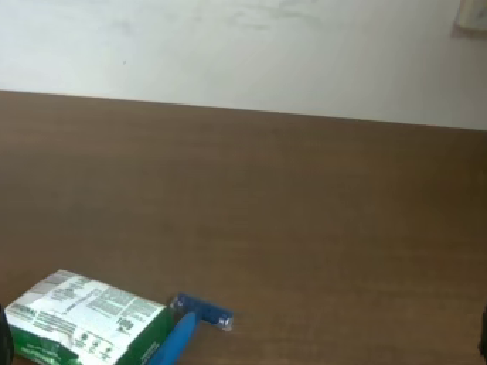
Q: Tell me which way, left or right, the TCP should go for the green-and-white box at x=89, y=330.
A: left
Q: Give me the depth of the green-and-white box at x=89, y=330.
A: 24.8 centimeters
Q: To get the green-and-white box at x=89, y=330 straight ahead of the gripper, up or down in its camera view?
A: down
